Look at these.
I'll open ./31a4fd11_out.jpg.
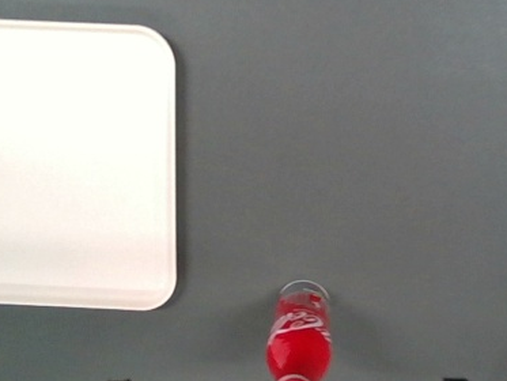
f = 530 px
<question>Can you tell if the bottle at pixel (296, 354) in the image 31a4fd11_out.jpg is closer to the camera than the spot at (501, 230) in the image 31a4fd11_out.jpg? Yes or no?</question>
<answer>Yes</answer>
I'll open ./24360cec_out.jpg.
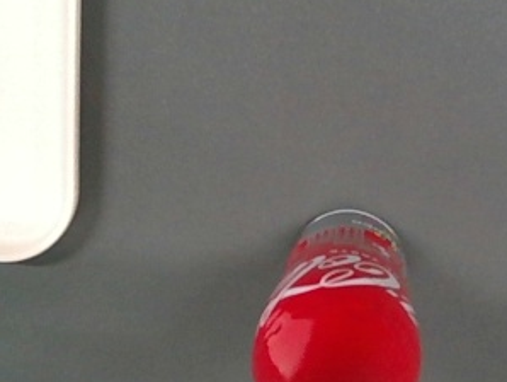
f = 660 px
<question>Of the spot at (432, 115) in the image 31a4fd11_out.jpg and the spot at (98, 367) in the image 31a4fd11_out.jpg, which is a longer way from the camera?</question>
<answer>The spot at (98, 367) in the image 31a4fd11_out.jpg</answer>
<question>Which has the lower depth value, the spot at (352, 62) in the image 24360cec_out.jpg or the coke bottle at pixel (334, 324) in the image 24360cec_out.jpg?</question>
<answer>The coke bottle at pixel (334, 324) in the image 24360cec_out.jpg</answer>
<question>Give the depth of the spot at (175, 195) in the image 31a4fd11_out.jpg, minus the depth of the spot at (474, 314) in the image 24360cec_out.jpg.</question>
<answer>214 mm</answer>
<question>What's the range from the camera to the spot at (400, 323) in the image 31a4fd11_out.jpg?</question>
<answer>507 mm</answer>
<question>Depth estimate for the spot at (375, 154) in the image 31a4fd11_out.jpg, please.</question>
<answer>484 mm</answer>
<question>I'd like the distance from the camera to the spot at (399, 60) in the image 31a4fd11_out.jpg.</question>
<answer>470 mm</answer>
